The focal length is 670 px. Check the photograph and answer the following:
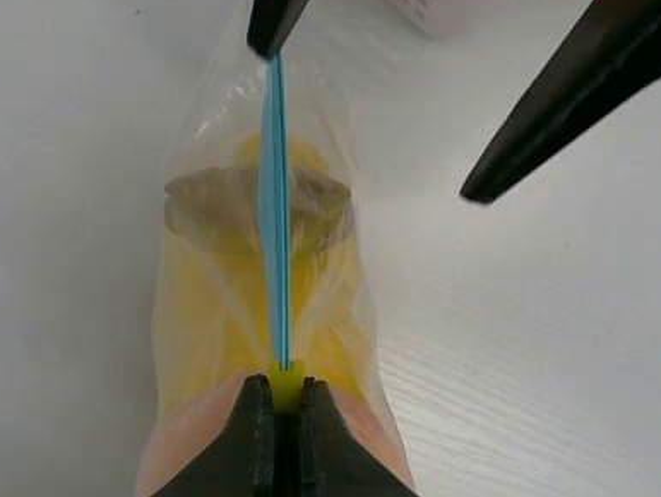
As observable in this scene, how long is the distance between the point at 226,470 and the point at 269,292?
71 millimetres

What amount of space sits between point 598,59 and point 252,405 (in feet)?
0.270

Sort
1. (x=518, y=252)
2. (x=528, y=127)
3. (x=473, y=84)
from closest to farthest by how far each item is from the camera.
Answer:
(x=528, y=127), (x=518, y=252), (x=473, y=84)

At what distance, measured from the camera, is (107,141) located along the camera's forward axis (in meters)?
0.328

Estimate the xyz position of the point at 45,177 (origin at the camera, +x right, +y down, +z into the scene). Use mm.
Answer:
(-137, -34, 319)

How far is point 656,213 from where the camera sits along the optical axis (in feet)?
1.177

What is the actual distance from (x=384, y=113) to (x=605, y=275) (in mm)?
140

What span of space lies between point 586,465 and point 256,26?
272mm

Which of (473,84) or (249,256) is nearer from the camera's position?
(249,256)

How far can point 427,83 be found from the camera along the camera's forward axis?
0.362 meters

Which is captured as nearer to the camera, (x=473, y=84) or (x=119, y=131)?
(x=119, y=131)

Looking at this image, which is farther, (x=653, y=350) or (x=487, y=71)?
(x=487, y=71)

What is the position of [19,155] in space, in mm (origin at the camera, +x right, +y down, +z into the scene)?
(-150, -45, 320)

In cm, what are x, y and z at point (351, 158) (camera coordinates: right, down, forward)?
(1.0, -4.4, 34.0)

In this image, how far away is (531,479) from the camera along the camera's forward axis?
1.013ft

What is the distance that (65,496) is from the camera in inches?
10.93

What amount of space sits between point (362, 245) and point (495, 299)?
0.233ft

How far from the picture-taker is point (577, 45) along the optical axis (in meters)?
0.121

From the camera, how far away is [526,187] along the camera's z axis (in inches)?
13.87

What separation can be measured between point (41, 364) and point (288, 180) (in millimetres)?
184

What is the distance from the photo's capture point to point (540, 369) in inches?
12.79

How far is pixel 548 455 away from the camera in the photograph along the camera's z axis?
1.027 feet

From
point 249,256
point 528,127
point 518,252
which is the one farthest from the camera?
point 518,252
